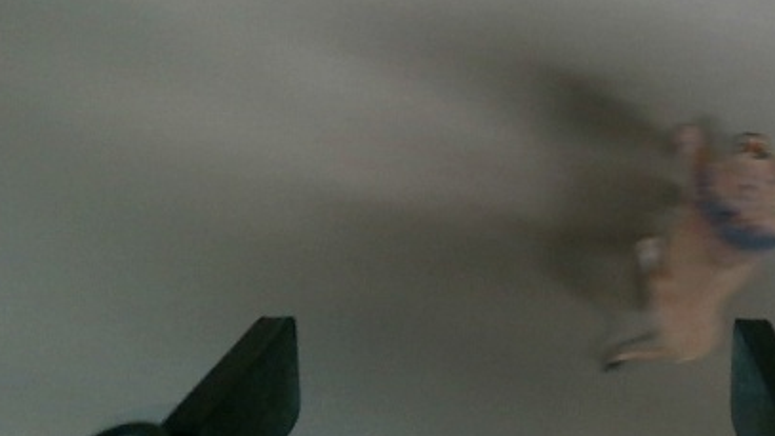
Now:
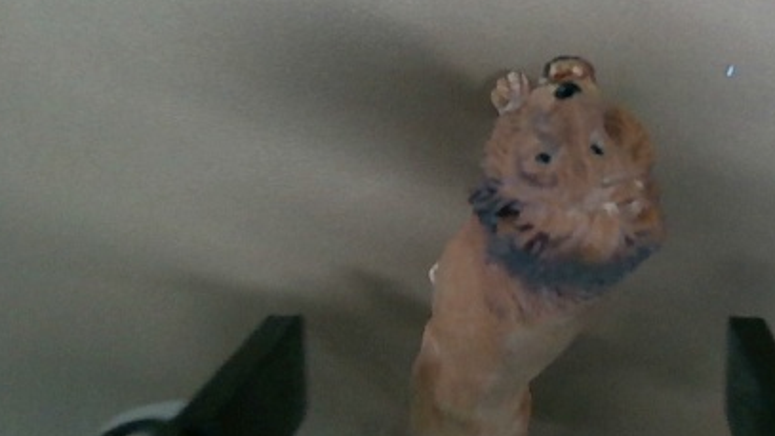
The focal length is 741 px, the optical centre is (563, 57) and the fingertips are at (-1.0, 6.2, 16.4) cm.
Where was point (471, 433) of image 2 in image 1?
[694, 329]
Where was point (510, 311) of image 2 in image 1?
[724, 262]
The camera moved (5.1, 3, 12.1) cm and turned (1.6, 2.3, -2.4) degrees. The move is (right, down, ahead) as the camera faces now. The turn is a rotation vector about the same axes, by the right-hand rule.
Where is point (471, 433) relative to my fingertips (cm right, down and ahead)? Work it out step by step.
Match in image 1: (694, 329)
Lens distortion: small
Without the rotation = (694, 329) rotated by (-1.6, -2.3, 2.4) degrees = (653, 356)
Disparity in x = 653 - 471 = 182 px
Pixels from centre = 653 - 563 = 90 px
Depth = (focal length * move right - pixels from centre * move ahead) / disparity = (741 * 5.1 - 90 * 12.1) / 182 = (3779.1 - 1089) / 182 = 2690.1 / 182 = 14.8 cm
Right of the camera = (x - centre x) * depth / focal length = (471 - 563) * 14.8 / 741 = -1.8 cm
Down from the camera = (y - centre y) * depth / focal length = (433 - 57) * 14.8 / 741 = 7.5 cm
From the fingertips = (right, down, depth) - fingertips = (-1.8, 7.5, 14.8) - (-1.0, 6.2, 16.4) = (-0.8, 1.3, -1.6) cm
Between the fingers? maybe
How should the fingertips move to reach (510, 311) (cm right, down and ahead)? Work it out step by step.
Match in image 1: (724, 262)
Lens distortion: small
Without the rotation = (724, 262) rotated by (-1.6, -2.3, 2.4) degrees = (685, 289)
Disparity in x = 685 - 510 = 175 px
Pixels from centre = 685 - 563 = 122 px
Depth = (focal length * move right - pixels from centre * move ahead) / disparity = (741 * 5.1 - 122 * 12.1) / 175 = (3779.1 - 1476.2) / 175 = 2302.9 / 175 = 13.2 cm
Right of the camera = (x - centre x) * depth / focal length = (510 - 563) * 13.2 / 741 = -0.9 cm
Down from the camera = (y - centre y) * depth / focal length = (311 - 57) * 13.2 / 741 = 4.5 cm
From the fingertips = (right, down, depth) - fingertips = (-0.9, 4.5, 13.2) - (-1.0, 6.2, 16.4) = (0.1, -1.7, -3.2) cm
Between the fingers? no
